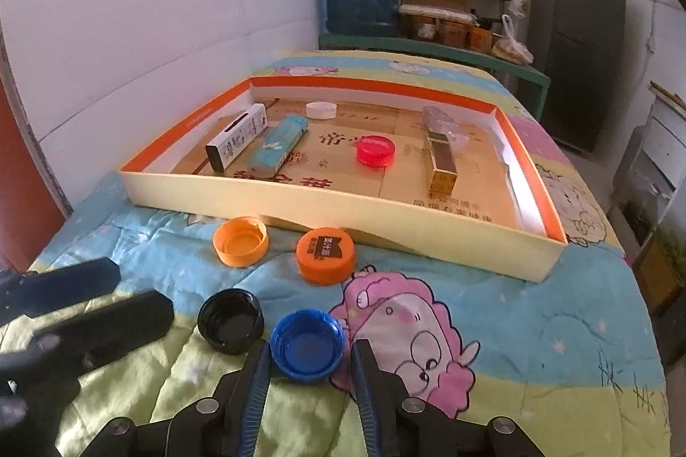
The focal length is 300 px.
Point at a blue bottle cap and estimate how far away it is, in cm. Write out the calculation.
Position in the image: (306, 340)
Opposite edges: (307, 309), (307, 383)
Span in the image = 383 - 309 = 74 px
Physical span ~ 3.1 cm
Depth = focal length * physical span / span in the image = 300 * 3.1 / 74 = 12.6 cm
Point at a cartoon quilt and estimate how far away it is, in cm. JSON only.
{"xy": [559, 355], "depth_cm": 11.5}
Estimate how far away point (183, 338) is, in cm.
13.7
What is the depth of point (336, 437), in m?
0.11
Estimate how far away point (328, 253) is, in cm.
15.0
